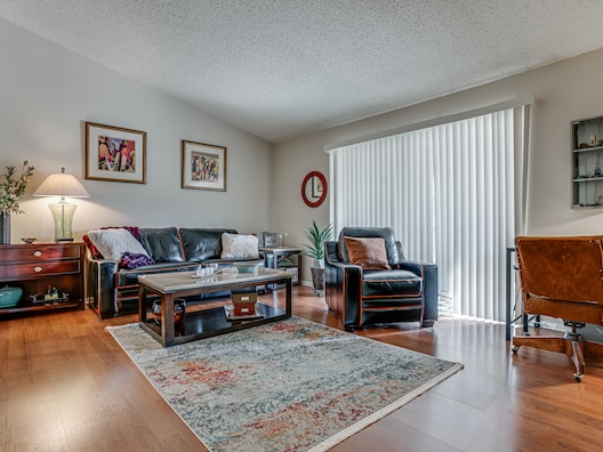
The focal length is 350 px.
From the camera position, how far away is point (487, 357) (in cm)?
250

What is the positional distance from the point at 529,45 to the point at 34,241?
5.31 meters

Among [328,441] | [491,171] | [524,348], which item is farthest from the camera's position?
[491,171]

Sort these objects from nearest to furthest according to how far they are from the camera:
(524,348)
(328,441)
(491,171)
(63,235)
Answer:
1. (328,441)
2. (524,348)
3. (491,171)
4. (63,235)

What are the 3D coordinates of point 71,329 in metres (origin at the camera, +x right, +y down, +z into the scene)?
(-2.13, 0.96, 3.33)

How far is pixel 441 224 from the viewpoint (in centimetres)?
390

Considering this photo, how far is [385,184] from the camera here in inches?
176

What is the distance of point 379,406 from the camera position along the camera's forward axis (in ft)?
5.96

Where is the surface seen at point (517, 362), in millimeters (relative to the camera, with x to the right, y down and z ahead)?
(1533, 965, 2415)

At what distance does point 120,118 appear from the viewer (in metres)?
4.74

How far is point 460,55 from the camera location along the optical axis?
3126 mm

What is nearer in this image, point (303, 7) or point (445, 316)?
point (303, 7)

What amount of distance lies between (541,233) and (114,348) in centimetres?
380

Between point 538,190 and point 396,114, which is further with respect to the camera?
point 396,114

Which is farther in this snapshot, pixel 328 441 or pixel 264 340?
pixel 264 340

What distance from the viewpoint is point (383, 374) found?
2.20 m

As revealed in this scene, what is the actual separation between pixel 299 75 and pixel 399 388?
331 cm

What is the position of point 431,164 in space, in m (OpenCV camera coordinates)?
(1.50, -0.71, 3.99)

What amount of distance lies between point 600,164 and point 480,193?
0.98 m

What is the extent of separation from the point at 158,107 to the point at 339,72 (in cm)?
279

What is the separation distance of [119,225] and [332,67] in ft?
11.1

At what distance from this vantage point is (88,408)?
6.15 feet

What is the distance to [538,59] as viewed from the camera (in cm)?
308
